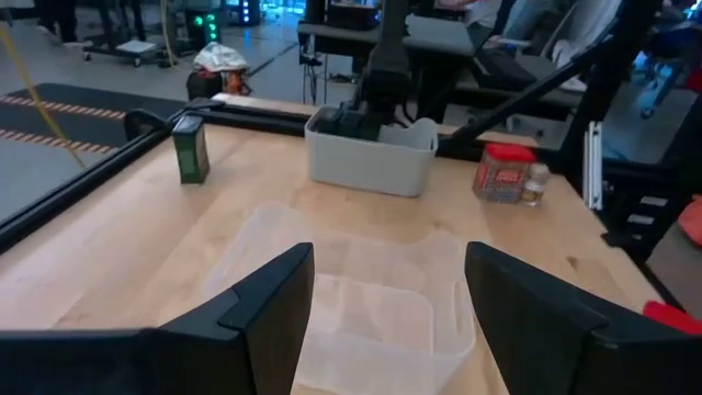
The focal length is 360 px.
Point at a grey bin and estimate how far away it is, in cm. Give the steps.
Location: (381, 166)
Edges: (306, 144), (431, 159)
Size in pixels = sqrt((431 - 306)**2 + (159 - 144)**2) = 126 px
Real size ~ 17.8 cm
Distance = focal length * real size / size in pixels = 360 * 17.8 / 126 = 50.9 cm
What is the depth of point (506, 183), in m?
0.536
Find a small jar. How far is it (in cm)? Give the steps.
Location: (534, 185)
Edges: (528, 205), (542, 163)
Size in pixels = sqrt((542 - 528)**2 + (205 - 163)**2) = 44 px
Real size ~ 6.7 cm
Distance = focal length * real size / size in pixels = 360 * 6.7 / 44 = 54.8 cm
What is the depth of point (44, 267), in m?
0.353
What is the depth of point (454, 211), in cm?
52.0
